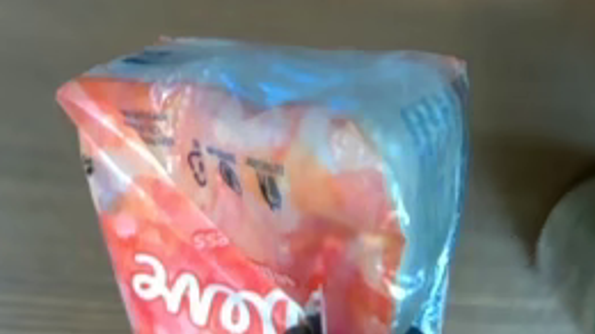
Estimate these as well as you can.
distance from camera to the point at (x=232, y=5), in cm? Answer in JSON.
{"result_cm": 26.6}
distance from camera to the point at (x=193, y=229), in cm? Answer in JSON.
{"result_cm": 10.6}
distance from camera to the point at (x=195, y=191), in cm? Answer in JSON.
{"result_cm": 10.1}
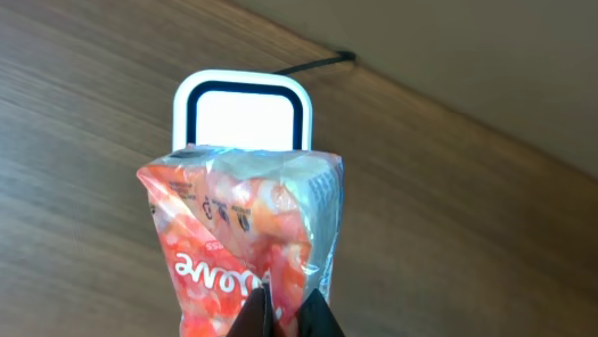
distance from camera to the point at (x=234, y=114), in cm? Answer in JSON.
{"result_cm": 23.3}
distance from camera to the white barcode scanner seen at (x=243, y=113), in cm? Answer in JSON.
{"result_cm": 23.5}
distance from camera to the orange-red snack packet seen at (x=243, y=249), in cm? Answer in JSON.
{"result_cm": 8.8}
